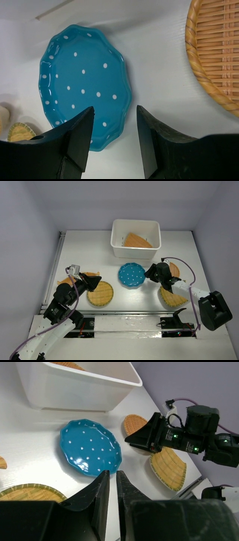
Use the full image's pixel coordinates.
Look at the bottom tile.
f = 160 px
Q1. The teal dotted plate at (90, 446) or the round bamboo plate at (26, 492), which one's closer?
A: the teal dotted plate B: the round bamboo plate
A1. B

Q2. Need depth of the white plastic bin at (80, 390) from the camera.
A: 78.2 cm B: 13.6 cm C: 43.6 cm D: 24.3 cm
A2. C

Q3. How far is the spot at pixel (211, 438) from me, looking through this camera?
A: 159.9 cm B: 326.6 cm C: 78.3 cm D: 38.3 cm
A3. D

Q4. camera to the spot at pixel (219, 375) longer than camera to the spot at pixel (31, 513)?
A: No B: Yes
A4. B

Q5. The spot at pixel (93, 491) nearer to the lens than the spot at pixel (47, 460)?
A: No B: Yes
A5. B

